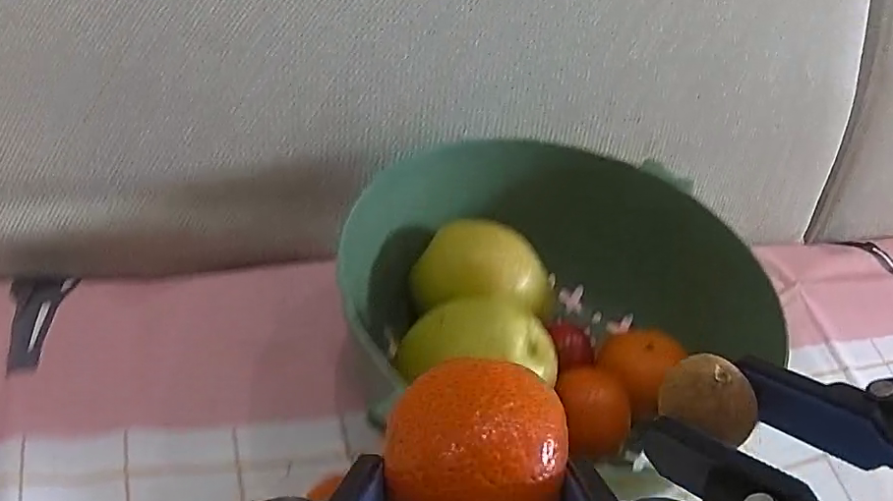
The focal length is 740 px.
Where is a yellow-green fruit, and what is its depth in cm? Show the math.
Position in the image: (473, 257)
Endpoints: (413, 265), (545, 268)
Size in the image = sqrt((545 - 413)**2 + (268 - 265)**2) = 132 px
Physical size ~ 6.1 cm
Distance from the camera = focal length * physical size / size in the image = 740 * 6.1 / 132 = 34.2 cm
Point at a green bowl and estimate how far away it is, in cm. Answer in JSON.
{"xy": [610, 226], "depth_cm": 38.2}
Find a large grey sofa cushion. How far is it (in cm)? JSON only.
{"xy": [46, 30], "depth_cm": 29.2}
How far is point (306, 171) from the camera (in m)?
0.374
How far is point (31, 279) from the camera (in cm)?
35.0
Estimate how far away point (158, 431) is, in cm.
29.1
